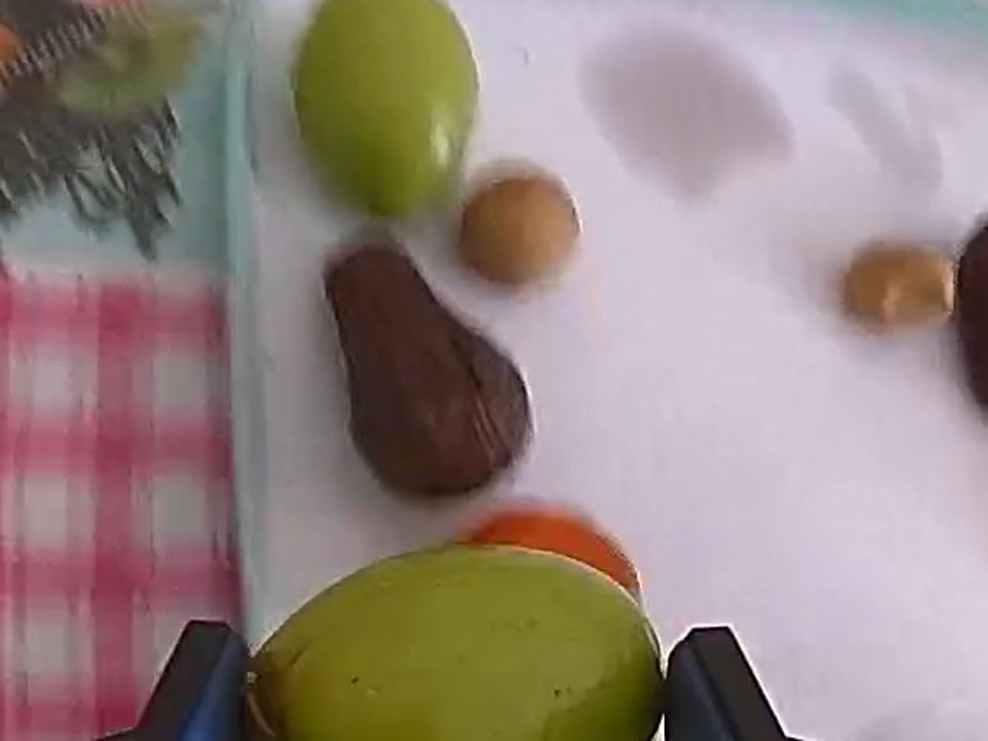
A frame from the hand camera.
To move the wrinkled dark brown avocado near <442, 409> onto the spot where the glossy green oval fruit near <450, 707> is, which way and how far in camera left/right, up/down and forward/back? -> 0.001 m right, 0.026 m down, 0.083 m back.
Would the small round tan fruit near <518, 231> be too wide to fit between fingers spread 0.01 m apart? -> Yes.
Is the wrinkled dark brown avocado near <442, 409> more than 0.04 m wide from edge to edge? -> No.
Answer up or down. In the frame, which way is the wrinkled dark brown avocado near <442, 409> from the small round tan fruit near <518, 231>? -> Down.
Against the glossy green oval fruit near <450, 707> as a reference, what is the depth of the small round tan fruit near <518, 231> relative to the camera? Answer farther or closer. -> Farther.
